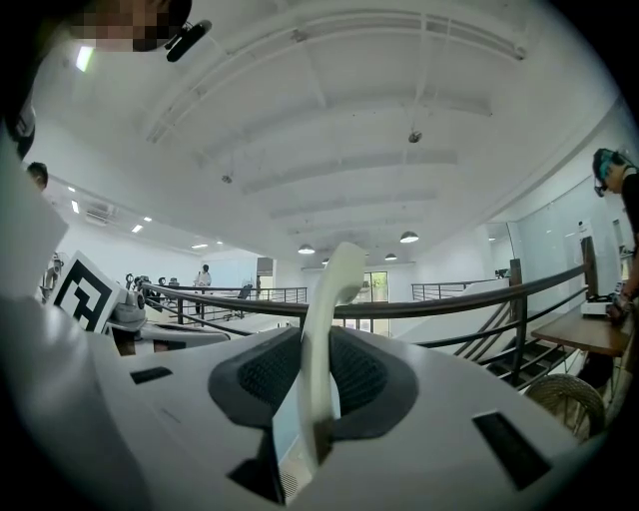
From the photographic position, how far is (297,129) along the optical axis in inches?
87.38

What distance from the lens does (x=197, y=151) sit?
7.520 ft

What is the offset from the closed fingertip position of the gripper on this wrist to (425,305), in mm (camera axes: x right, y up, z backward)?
(554, -222, -546)

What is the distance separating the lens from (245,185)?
356.8 centimetres

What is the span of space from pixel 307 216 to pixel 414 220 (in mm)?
3971

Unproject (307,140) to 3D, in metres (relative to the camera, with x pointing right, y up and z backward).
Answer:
(-0.225, 2.150, -2.498)

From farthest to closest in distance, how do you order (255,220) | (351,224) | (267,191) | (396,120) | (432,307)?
(351,224)
(255,220)
(267,191)
(396,120)
(432,307)

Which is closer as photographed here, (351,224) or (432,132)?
(432,132)

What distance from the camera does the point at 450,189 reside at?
9.933 feet

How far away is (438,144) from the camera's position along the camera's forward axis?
219.2cm

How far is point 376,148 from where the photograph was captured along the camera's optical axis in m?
2.619

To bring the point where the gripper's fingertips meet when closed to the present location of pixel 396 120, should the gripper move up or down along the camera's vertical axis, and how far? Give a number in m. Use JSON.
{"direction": "up", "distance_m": 2.333}

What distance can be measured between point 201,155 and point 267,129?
163.6 centimetres

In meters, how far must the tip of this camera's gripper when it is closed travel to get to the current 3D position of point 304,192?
4.398

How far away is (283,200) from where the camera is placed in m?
4.369

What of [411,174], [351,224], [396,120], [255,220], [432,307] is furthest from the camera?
[351,224]

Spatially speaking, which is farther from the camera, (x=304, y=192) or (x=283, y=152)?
(x=304, y=192)

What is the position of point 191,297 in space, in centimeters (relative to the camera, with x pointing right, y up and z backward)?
(-119.2, -42.8, -113.1)

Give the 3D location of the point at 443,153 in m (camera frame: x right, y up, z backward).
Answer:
(2.745, 2.179, -2.381)

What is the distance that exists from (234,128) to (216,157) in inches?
34.68

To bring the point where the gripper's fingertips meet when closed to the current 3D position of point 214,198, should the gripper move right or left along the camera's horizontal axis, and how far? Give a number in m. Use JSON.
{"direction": "left", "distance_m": 2.844}

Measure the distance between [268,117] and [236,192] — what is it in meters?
2.450

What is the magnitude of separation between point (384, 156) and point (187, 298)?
4.065 meters

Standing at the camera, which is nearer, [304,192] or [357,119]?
[357,119]

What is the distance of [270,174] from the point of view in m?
3.354

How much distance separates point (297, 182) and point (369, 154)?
1896 mm

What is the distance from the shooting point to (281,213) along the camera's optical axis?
5.046 metres
